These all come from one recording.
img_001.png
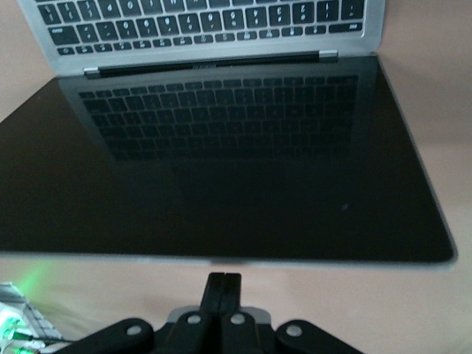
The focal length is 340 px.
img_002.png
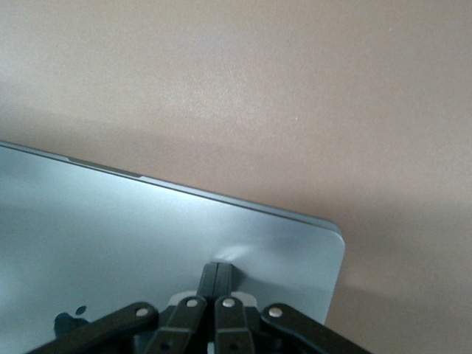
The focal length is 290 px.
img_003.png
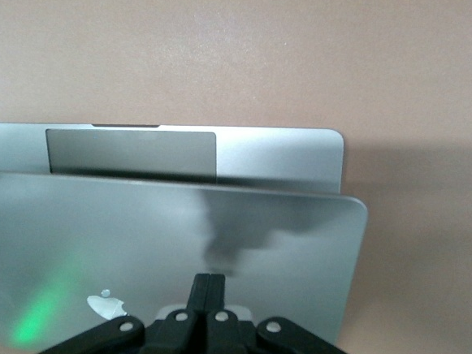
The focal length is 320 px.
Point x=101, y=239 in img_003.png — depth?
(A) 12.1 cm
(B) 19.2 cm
(B) 19.2 cm
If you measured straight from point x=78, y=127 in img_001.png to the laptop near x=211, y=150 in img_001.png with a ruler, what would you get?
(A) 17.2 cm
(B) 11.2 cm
(B) 11.2 cm
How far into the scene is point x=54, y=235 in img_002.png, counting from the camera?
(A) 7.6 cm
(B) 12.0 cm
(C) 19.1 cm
(C) 19.1 cm
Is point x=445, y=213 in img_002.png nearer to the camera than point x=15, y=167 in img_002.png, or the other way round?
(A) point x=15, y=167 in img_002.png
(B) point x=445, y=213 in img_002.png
(B) point x=445, y=213 in img_002.png
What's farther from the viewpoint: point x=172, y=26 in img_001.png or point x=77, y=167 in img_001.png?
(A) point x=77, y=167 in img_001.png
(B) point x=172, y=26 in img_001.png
(B) point x=172, y=26 in img_001.png
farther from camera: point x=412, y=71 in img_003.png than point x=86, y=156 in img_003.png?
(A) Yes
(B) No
(B) No
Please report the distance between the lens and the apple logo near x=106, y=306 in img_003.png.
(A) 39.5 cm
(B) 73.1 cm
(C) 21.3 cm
(C) 21.3 cm
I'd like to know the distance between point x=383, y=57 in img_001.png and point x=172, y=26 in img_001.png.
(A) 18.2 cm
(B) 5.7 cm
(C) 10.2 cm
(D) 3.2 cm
(A) 18.2 cm
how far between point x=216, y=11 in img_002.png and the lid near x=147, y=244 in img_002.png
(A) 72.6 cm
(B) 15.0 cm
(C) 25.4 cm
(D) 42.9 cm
(B) 15.0 cm
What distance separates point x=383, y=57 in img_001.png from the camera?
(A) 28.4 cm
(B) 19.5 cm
(A) 28.4 cm
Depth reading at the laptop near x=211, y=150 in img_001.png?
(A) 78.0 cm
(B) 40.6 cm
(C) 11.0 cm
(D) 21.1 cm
(D) 21.1 cm
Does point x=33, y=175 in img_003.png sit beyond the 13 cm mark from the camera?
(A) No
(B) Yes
(B) Yes
